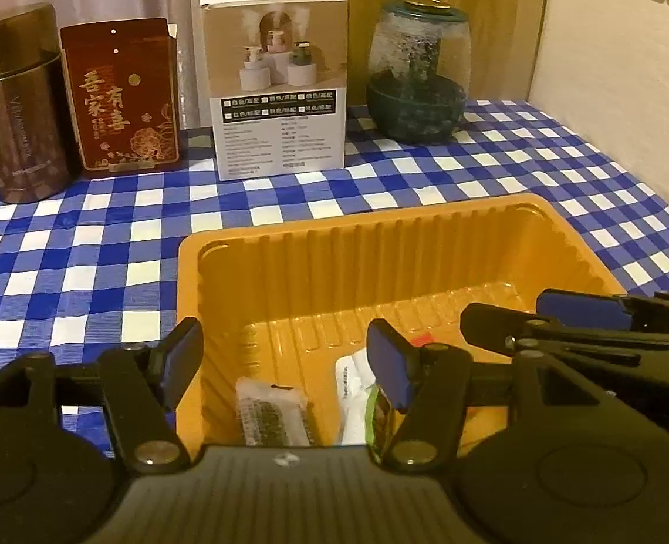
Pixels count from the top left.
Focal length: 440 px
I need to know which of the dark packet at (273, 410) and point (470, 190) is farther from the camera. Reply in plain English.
Of the dark packet at (273, 410) and point (470, 190), the more remote from the camera is point (470, 190).
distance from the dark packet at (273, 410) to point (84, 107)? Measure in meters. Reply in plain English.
The distance separating the dark packet at (273, 410) and point (84, 107) is roughly 0.342m.
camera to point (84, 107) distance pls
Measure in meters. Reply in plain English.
The range from the camera to point (84, 107) is 0.356m.
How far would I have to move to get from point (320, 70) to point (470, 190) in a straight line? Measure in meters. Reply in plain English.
A straight line from point (320, 70) to point (470, 190) would be 0.200m long.
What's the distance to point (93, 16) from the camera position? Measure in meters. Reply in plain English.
The camera is separated from point (93, 16) by 1.006m.
